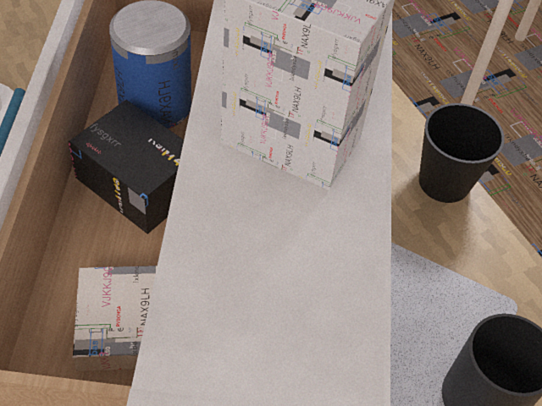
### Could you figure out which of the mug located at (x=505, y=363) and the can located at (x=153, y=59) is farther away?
The mug, it's more distant.

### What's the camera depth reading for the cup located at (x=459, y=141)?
It's about 96.6 cm away.

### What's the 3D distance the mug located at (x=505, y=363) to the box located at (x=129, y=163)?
Just about 43.5 cm.

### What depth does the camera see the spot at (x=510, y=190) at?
188.6 cm, roughly.

